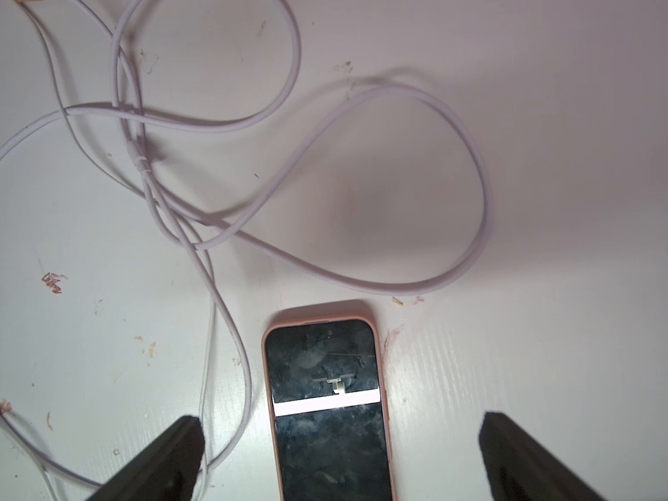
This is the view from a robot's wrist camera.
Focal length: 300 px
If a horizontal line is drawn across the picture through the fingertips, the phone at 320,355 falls above it.
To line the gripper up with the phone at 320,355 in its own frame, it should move 1.2cm left and 4.5cm down.
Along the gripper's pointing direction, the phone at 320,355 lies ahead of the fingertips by 8.3cm.
